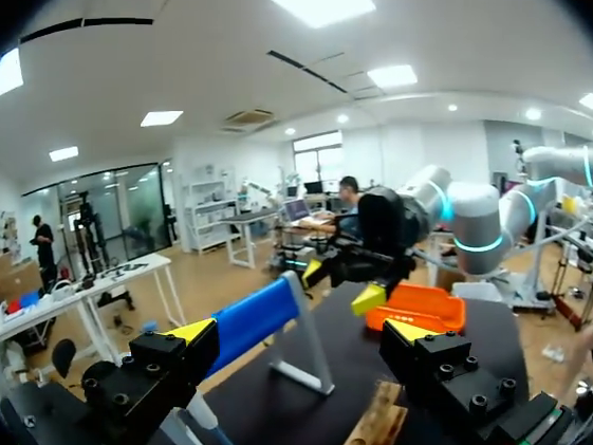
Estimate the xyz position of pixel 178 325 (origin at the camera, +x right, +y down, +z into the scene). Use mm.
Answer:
(-1146, 962, 1776)

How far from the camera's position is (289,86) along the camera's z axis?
2.81 metres

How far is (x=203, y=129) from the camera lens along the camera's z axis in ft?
13.62

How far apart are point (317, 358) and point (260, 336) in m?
0.15

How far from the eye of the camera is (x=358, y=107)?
3.72m

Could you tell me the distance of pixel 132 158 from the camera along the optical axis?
14.275 feet

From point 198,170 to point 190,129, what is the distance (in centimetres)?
94.4

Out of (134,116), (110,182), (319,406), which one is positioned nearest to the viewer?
(319,406)

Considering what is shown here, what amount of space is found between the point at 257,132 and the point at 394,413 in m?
5.26

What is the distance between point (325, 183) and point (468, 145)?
389.7 centimetres

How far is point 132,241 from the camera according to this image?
4.50m

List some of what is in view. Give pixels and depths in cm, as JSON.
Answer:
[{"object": "pipette stand", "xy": [257, 316], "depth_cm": 29.7}]

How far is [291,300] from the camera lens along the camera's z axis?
1.162ft

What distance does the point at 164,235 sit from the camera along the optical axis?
205.78 inches

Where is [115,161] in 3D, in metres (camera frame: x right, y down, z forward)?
(-4.384, -1.604, 4.007)

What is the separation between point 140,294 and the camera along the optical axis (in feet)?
8.35

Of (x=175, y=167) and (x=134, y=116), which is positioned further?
(x=175, y=167)
